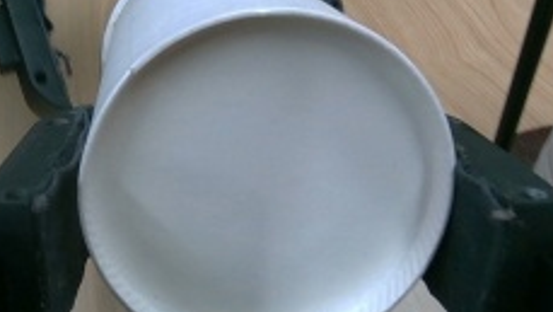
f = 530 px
Query: When you look at this photo, can you tell me which of the two, the spot at pixel (18, 214) or the spot at pixel (30, 20), is positioned farther away from the camera that took it?
Result: the spot at pixel (30, 20)
Query: For this image, is the spot at pixel (332, 187) less than 10 centimeters away from the camera?
Result: yep
Query: depth of the spot at pixel (225, 47)
Round it.
Result: 7 centimeters
Query: Estimate how far from the lens the spot at pixel (172, 119) is. Round it.
Result: 8 centimeters
Query: For this image, determine the depth of the spot at pixel (462, 293). Round it.
Result: 9 centimeters
